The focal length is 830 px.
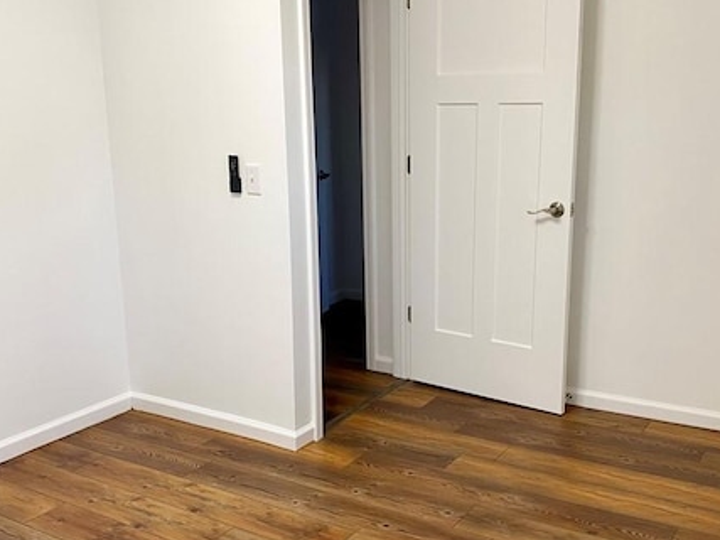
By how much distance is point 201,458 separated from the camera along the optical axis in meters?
3.32

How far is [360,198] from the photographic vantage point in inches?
215

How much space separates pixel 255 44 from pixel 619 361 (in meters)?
2.04

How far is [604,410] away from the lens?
3704mm

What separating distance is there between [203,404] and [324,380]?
2.48ft

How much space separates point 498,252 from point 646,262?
0.63 meters

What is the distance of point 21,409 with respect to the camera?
3372 mm

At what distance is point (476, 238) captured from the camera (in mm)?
3756

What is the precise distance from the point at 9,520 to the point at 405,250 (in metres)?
2.09

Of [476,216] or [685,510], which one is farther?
[476,216]

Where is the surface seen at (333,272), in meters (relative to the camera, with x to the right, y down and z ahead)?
(-0.18, 0.02, 5.72)

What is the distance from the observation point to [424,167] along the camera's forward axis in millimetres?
3854

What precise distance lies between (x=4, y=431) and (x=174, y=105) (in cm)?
147

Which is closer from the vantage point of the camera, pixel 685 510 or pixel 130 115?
pixel 685 510

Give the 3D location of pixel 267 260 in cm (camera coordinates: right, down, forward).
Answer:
(-36, -3, 327)

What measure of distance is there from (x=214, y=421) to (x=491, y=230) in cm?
148

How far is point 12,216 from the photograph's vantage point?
326 cm

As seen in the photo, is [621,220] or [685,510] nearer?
[685,510]

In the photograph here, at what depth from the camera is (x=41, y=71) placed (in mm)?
3313

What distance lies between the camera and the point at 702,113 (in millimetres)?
3280

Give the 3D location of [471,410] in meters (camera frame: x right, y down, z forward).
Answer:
(0.51, 0.64, 3.75)
